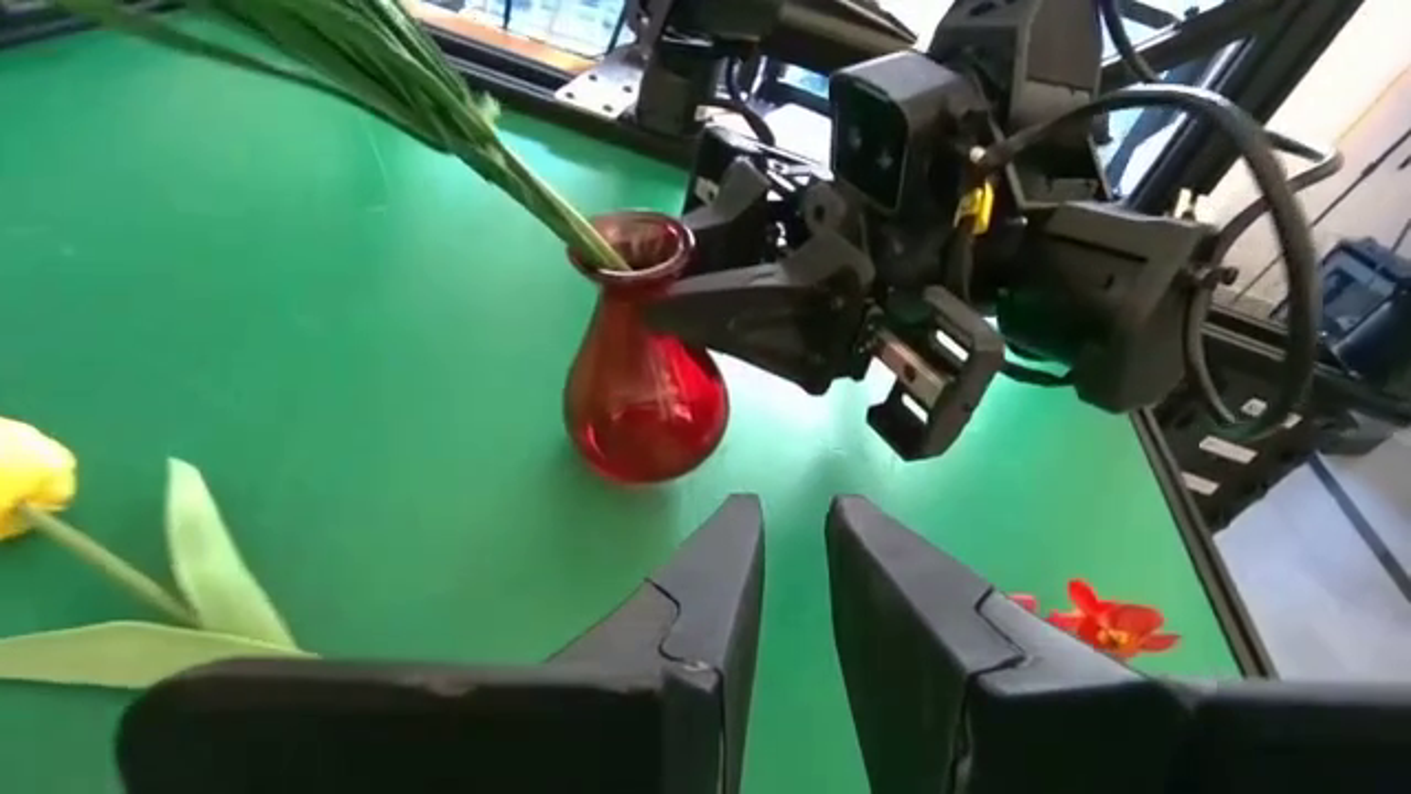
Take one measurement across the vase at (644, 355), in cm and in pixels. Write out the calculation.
Actual size ≈ 10.1 cm
Endpoints: (644, 212), (644, 481)
Apparent size = 481 - 212 = 269 px
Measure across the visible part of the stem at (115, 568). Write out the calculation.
Actual size ≈ 6.5 cm
Endpoints: (20, 505), (196, 622)
Apparent size = √((196 - 20)² + (622 - 505)²) = 211 px
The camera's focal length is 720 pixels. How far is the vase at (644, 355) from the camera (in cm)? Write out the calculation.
Distance = focal length · actual size / apparent size = 720 · 10.1 / 269 = 27.0 cm
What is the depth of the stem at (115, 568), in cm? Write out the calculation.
Distance = focal length · actual size / apparent size = 720 · 6.5 / 211 = 22.2 cm
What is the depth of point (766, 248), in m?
0.297
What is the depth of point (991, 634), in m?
0.063
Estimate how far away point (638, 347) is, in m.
0.257
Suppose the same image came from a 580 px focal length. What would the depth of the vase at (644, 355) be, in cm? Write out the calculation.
Distance = focal length · actual size / apparent size = 580 · 10.1 / 269 = 21.8 cm
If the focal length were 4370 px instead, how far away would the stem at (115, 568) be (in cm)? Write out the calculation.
Distance = focal length · actual size / apparent size = 4370 · 6.5 / 211 = 134.6 cm
